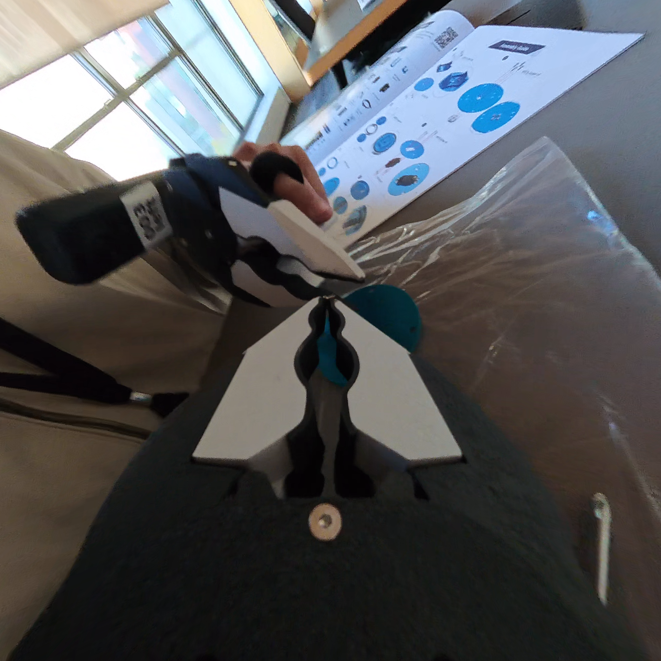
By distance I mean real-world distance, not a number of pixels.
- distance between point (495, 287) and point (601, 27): 0.246 m
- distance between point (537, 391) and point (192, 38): 4.680 m
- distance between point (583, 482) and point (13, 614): 0.275 m
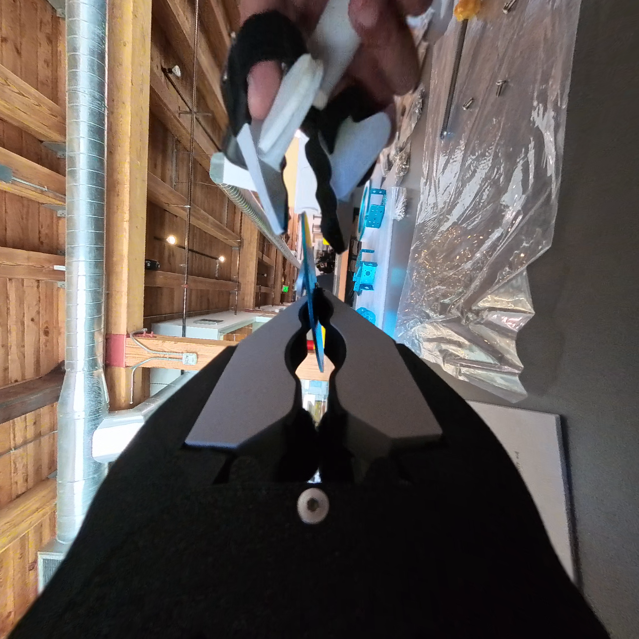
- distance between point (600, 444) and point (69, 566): 0.140 m
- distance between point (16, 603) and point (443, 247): 4.675 m
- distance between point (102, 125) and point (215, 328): 2.665 m
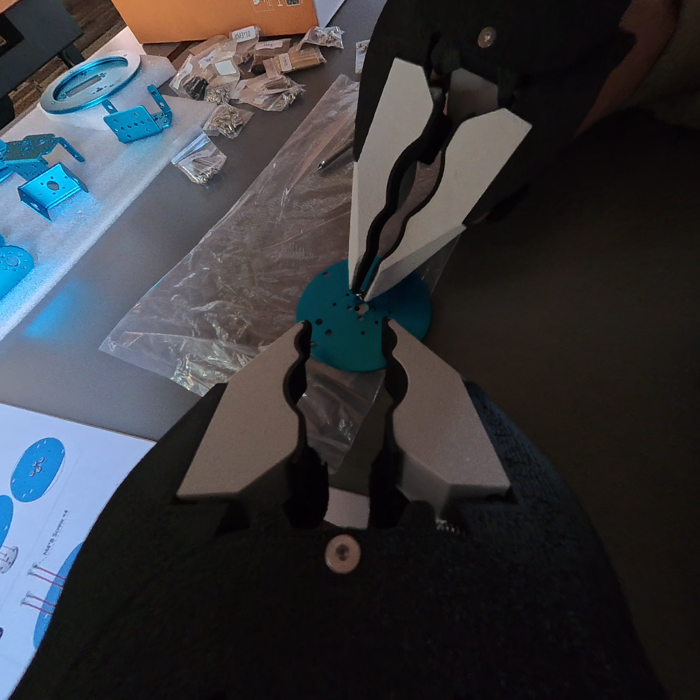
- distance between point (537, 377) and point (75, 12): 4.614 m
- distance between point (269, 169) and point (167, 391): 0.193 m
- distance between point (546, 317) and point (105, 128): 0.455 m
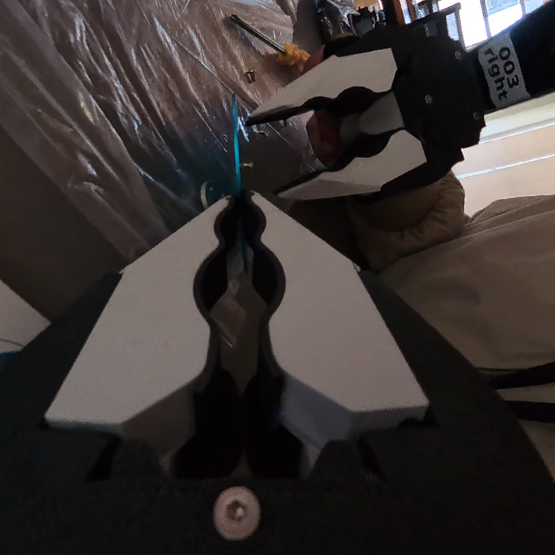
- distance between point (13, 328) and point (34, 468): 0.057 m
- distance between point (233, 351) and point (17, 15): 0.155 m
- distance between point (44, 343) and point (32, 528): 0.035 m
